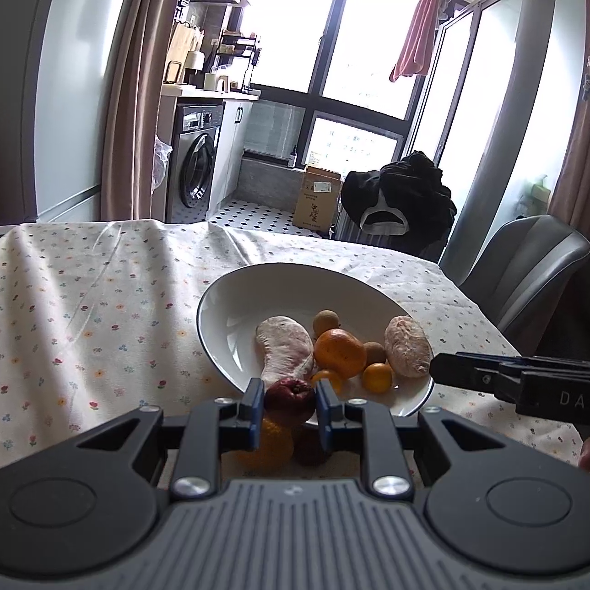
Vertical direction in the photo, the dark red wrinkled fruit near x=289, y=403 to the white bowl near x=246, y=296: up.
direction to move the large orange near x=340, y=352 to reach the white bowl near x=246, y=296, left or right: left
the depth move for the white bowl near x=246, y=296 to reach the dark red wrinkled fruit near x=289, y=403, relative to the camera, is closer
the depth move for the large orange near x=340, y=352 to reach the dark red wrinkled fruit near x=289, y=403, relative to the camera, is closer
